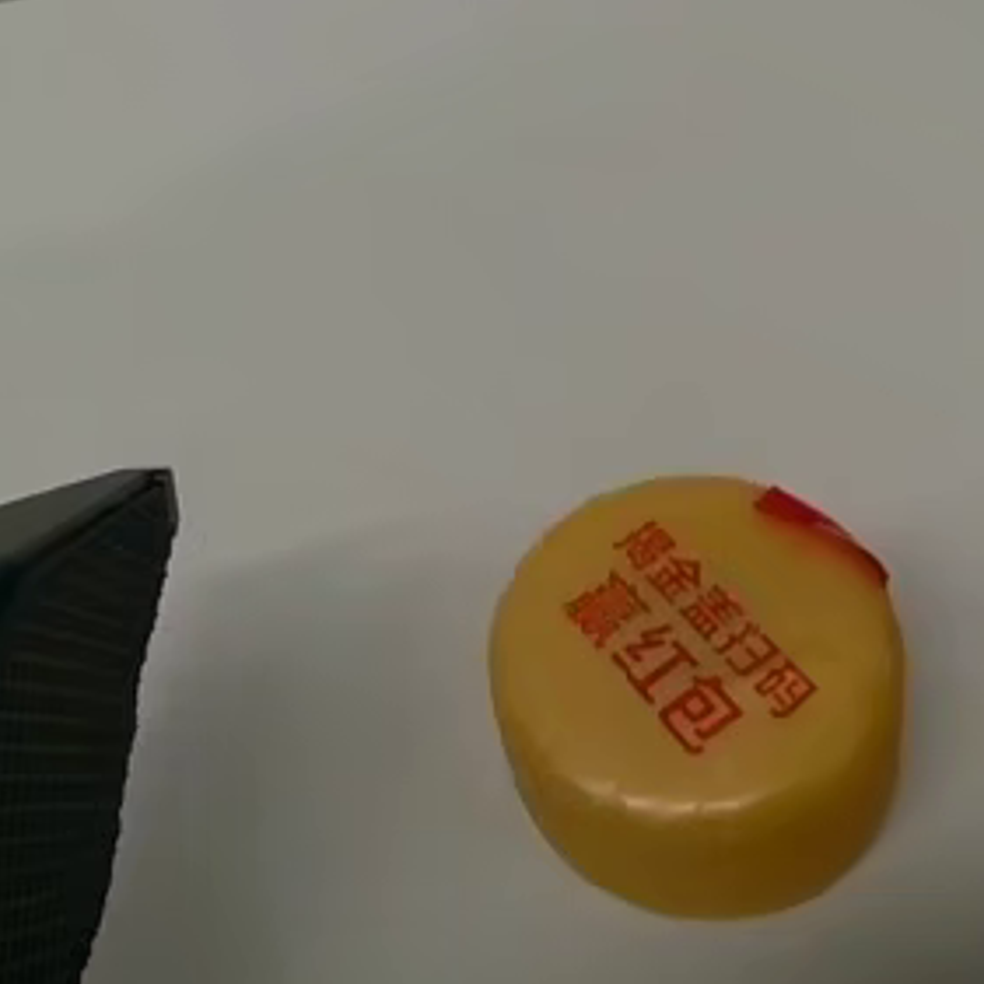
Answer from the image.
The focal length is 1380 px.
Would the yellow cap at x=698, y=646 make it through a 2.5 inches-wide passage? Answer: Yes.
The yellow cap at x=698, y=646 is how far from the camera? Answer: 3.9 inches.
